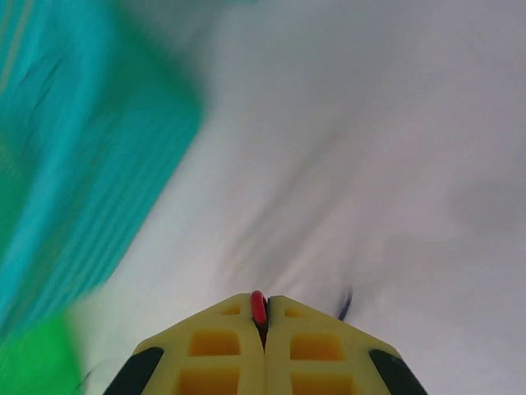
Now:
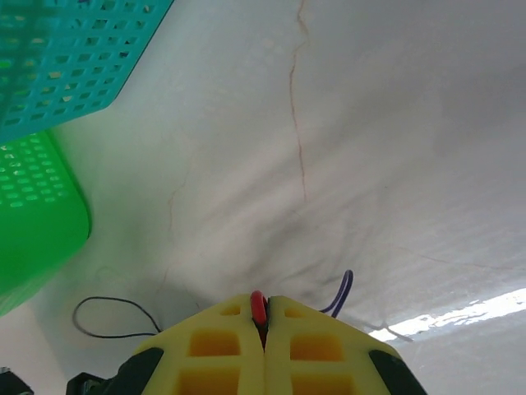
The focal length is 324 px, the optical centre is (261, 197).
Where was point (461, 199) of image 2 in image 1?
hidden
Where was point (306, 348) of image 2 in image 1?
on the gripper
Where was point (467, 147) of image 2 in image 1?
[353, 311]
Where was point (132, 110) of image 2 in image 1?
[124, 281]
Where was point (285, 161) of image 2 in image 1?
hidden
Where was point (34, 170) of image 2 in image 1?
[41, 337]
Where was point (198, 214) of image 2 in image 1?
hidden
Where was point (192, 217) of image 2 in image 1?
hidden
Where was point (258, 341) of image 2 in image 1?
on the gripper
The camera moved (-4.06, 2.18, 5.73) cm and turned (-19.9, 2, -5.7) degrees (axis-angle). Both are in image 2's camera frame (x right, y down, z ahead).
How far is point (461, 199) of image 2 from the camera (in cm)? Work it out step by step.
In image 1: hidden, so can't triangulate
Depth ≈ 12.9 cm
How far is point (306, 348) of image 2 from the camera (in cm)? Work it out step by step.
In image 1: it moves with the camera, so can't triangulate
Depth ≈ 7.3 cm
